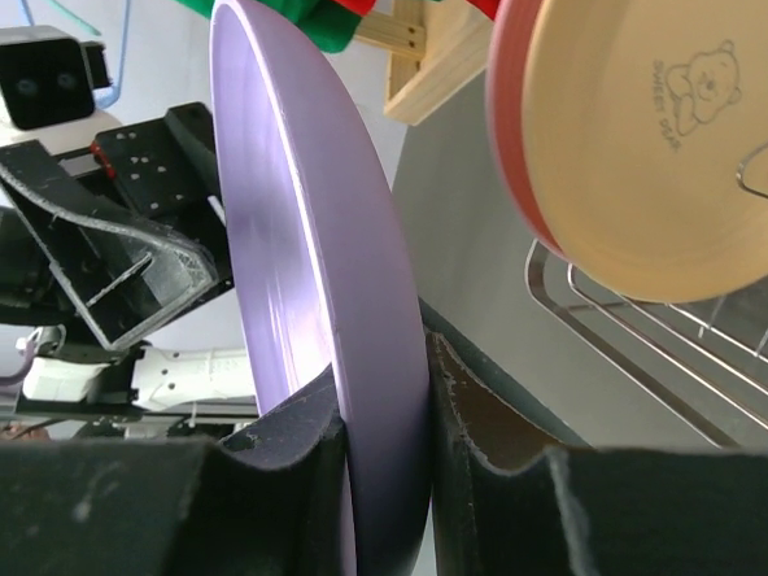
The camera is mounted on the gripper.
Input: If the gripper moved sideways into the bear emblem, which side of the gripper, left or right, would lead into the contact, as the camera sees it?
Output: right
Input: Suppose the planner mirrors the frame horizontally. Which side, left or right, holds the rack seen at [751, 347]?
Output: left
